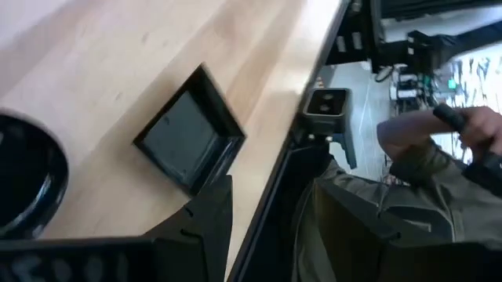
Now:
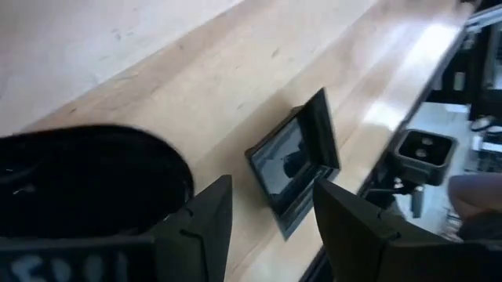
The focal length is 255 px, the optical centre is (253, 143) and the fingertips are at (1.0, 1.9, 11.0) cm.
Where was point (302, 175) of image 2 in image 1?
[210, 150]
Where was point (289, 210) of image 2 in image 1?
[201, 185]
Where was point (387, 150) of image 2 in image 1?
[298, 111]
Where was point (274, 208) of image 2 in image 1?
[184, 188]
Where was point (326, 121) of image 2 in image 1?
[217, 93]
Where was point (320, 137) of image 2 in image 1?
[219, 111]
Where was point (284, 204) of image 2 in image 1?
[195, 181]
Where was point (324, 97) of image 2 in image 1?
[205, 73]
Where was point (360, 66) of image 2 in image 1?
[247, 38]
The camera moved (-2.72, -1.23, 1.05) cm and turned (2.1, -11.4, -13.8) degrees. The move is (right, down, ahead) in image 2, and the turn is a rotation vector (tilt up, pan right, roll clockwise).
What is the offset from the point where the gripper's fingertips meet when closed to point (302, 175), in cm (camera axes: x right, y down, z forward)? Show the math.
In image 1: (210, 150)
Lens distortion: small
Without the rotation = (210, 150) rotated by (-2.1, 11.4, 13.8) degrees = (259, 155)
Disparity in x = 259 - 302 = -43 px
Pixels from centre = 259 - 253 = 6 px
Depth = (focal length * move right - pixels from centre * move ahead) / disparity = (255 * (-2.72) - 6 * 1.05) / (-43) = (-693.6 - 6.3) / (-43) = -699.9 / (-43) = 16.3 cm
Right of the camera = (x - centre x) * depth / focal length = (302 - 253) * 16.3 / 255 = 3.1 cm
Down from the camera = (y - centre y) * depth / focal length = (175 - 143) * 16.3 / 255 = 2.0 cm
Offset = (right, down, depth) - fingertips = (3.1, 2.0, 16.3) - (1.0, 1.9, 11.0) = (2.1, 0.1, 5.3) cm
Is that point where the fingertips would close? no
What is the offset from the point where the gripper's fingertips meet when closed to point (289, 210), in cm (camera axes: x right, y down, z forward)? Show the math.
In image 1: (201, 185)
Lens distortion: small
Without the rotation = (201, 185) rotated by (-2.1, 11.4, 13.8) degrees = (242, 186)
Disparity in x = 242 - 289 = -47 px
Pixels from centre = 242 - 253 = -11 px
Depth = (focal length * move right - pixels from centre * move ahead) / disparity = (255 * (-2.72) - (-11) * 1.05) / (-47) = (-693.6 - (-11.55)) / (-47) = -682.05 / (-47) = 14.5 cm
Right of the camera = (x - centre x) * depth / focal length = (289 - 253) * 14.5 / 255 = 2.0 cm
Down from the camera = (y - centre y) * depth / focal length = (210 - 143) * 14.5 / 255 = 3.8 cm
Offset = (right, down, depth) - fingertips = (2.0, 3.8, 14.5) - (1.0, 1.9, 11.0) = (1.0, 1.9, 3.5) cm
Is that point where the fingertips would close? no
